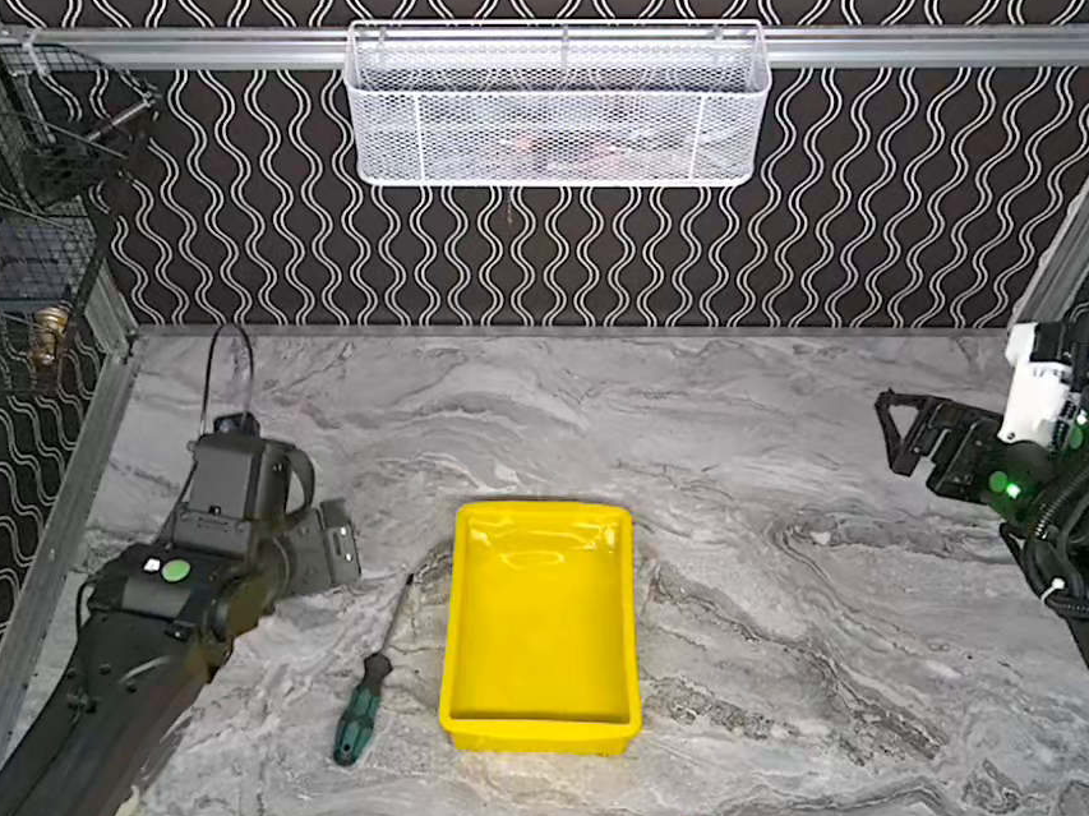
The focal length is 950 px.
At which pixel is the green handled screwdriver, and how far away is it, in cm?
(359, 718), 88.4 cm
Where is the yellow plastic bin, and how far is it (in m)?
(543, 602), 0.984 m
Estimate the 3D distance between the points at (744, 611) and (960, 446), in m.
0.350
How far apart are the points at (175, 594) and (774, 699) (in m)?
0.606
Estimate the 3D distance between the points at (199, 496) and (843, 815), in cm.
63.1
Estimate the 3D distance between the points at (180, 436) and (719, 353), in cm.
67.0
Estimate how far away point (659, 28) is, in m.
0.964
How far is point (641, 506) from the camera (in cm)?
106.7
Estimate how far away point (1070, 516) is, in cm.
59.4
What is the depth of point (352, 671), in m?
0.937
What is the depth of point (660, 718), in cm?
91.3
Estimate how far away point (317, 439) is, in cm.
112.3
